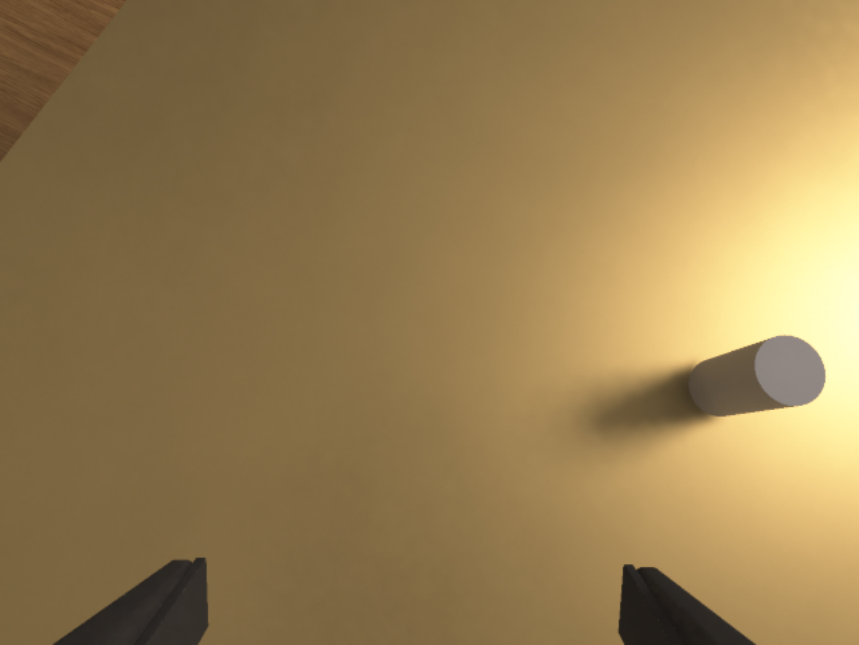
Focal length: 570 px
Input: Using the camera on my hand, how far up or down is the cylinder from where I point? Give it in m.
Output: up 0.004 m
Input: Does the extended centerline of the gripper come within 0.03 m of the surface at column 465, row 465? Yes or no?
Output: no
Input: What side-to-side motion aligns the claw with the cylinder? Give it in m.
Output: right 0.144 m
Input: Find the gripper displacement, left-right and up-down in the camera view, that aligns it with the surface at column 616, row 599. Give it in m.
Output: right 0.095 m, down 0.109 m
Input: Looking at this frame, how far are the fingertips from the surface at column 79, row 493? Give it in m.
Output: 0.247 m
